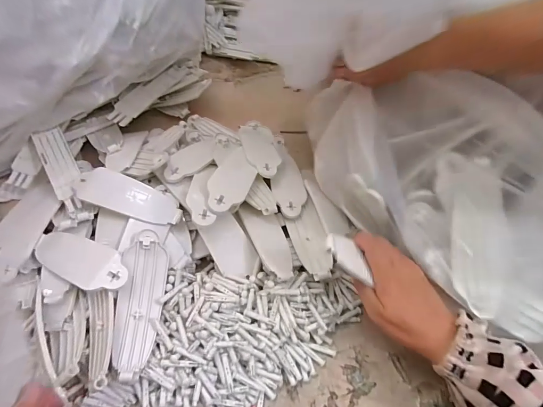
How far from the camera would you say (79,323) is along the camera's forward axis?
37.2 cm

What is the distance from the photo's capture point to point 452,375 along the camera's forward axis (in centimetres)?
29.8

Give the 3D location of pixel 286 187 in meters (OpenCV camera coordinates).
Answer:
(0.022, -0.024, 0.477)

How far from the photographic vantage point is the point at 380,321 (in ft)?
1.066

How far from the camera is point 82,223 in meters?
0.431

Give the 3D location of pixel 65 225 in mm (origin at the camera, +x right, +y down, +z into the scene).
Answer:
(-265, 28, 410)

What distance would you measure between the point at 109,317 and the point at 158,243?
0.310 ft

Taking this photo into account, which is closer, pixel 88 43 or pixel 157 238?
pixel 157 238

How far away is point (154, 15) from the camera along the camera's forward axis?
20.67 inches

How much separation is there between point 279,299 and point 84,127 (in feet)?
1.503

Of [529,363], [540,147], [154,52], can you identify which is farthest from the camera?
[154,52]

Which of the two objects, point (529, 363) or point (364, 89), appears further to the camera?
point (364, 89)

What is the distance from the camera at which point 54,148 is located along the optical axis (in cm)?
48.8

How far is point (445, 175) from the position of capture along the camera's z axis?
347 mm

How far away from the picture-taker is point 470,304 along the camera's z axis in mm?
336

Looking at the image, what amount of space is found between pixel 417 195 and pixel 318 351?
0.215 metres

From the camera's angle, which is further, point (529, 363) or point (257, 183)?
point (257, 183)

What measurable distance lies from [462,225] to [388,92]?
0.670 ft

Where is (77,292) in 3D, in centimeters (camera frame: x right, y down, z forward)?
(-23.3, 10.7, 38.4)

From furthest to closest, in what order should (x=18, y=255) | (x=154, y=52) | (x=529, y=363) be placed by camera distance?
(x=154, y=52) > (x=18, y=255) > (x=529, y=363)

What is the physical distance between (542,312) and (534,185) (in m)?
0.136

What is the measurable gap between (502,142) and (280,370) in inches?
13.69

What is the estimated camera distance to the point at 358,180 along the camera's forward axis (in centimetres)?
38.3
